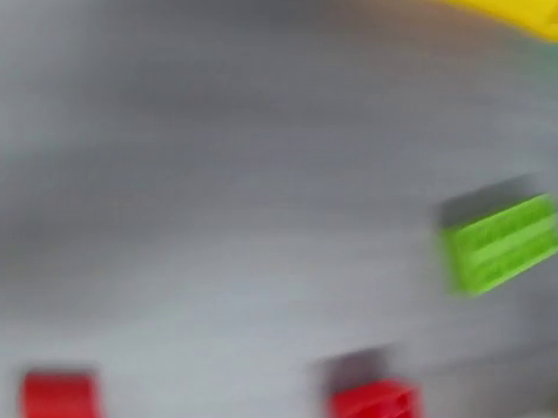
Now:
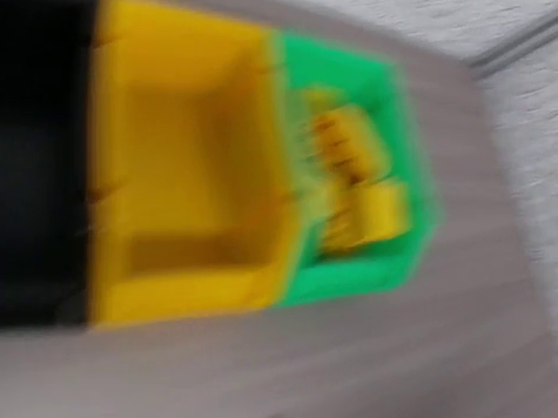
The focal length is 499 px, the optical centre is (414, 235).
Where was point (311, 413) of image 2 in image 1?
out of view
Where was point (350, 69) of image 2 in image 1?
out of view
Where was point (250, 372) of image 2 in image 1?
[517, 117]
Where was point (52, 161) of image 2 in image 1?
out of view
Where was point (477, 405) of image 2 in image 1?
out of view
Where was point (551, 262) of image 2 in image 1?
out of view
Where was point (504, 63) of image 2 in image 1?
out of view
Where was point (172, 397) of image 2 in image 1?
[430, 110]
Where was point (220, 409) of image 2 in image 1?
[479, 143]
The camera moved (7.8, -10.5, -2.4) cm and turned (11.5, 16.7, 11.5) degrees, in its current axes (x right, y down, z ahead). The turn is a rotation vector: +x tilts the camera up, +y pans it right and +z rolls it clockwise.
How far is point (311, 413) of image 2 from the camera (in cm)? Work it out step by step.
In image 1: out of view, so can't triangulate
Depth by eye ≈ 33.7 cm
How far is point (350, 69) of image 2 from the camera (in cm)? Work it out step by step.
In image 1: out of view, so can't triangulate
Depth by eye ≈ 37.3 cm
